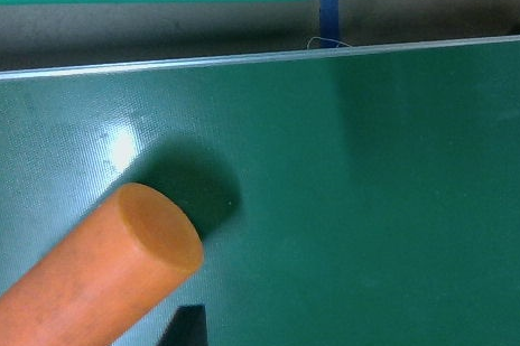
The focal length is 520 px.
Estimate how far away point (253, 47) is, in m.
0.277
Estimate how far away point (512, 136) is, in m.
0.217
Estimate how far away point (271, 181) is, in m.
0.220
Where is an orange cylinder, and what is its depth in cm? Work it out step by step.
Pixel: (135, 249)
Opposite edges: (51, 250), (125, 330)
Apparent size = √((125 - 51)² + (330 - 250)²) = 109 px
Actual size ≈ 4.3 cm
Distance from the camera = focal length · actual size / apparent size = 520 · 4.3 / 109 = 20.5 cm
